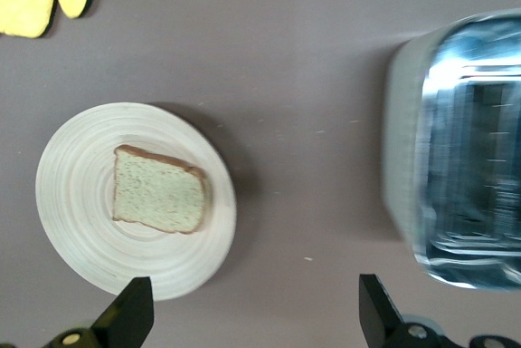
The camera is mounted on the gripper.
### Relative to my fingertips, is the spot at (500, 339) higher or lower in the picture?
Lower

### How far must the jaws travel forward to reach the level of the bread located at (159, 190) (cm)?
33.6 centimeters

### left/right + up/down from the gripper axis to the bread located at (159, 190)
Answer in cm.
15.7 centimeters to the left / 3.2 centimeters down

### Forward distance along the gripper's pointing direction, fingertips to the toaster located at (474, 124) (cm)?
15.4 centimeters

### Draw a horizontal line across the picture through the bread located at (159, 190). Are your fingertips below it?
Yes

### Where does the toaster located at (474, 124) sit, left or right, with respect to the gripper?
Right

